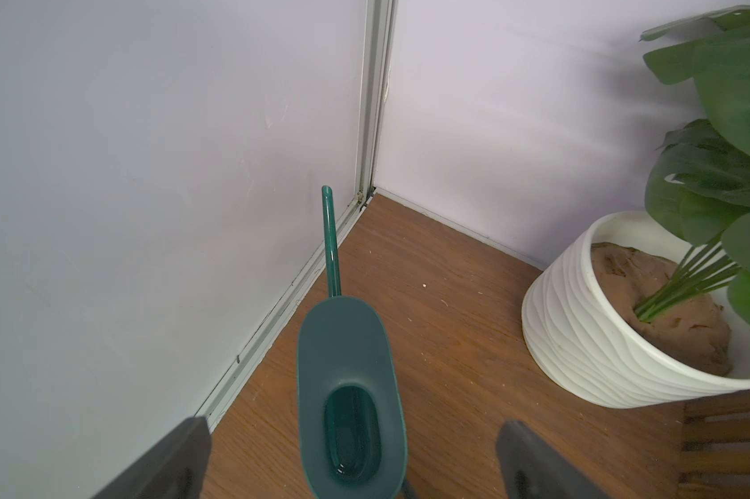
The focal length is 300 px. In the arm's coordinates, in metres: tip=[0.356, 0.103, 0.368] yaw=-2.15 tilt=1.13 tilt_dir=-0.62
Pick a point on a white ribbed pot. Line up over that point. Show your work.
White ribbed pot: pixel (606, 345)
Going straight down, the gripper lands at: (324, 482)
Error right in the image: about 0.288 m
Error up in the image: about 0.104 m
Image right, in the arm's axes = (cos(yaw), sin(yaw)) = (cos(-2.15), sin(-2.15)) = (-0.547, -0.837)
Image up, in the arm's axes = (-sin(yaw), cos(yaw)) = (0.837, -0.547)
Move = error right * image right + error up * image up = 0.288 * (-0.547, -0.837) + 0.104 * (0.837, -0.547) = (-0.070, -0.298) m
New position = tip + move = (0.356, 0.103) + (-0.070, -0.298) = (0.286, -0.195) m
Length of the move = sqrt((-0.070)^2 + (-0.298)^2) = 0.306 m
Already lined up (within 0.02 m)? 0.306 >= 0.02, so no
